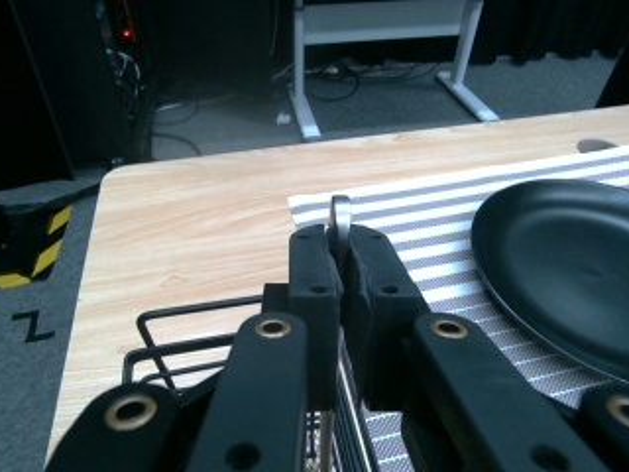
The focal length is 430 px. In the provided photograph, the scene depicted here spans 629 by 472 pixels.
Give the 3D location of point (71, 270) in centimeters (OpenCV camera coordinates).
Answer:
(-68.1, 9.6, 115.8)

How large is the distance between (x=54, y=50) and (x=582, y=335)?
1.375m

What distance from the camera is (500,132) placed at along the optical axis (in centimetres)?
51.9

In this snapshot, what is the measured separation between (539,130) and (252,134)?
1.294m

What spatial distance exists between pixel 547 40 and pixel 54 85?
2.245 m

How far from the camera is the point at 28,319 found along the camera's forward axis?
1040mm

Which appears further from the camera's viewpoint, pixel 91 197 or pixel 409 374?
pixel 91 197

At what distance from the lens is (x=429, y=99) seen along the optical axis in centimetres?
191.0

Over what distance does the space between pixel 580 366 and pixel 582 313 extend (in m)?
0.042

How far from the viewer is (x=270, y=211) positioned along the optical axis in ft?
1.343

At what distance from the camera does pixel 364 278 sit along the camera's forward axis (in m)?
0.086

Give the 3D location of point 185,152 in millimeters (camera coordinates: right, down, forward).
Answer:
(-486, -314, 1582)

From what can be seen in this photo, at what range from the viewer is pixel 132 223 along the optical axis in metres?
0.394

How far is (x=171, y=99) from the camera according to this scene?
6.130 feet

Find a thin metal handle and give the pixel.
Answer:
(341, 213)

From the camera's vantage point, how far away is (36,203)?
4.326ft

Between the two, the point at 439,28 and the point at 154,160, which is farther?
the point at 439,28

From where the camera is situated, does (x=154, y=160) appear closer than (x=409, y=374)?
No
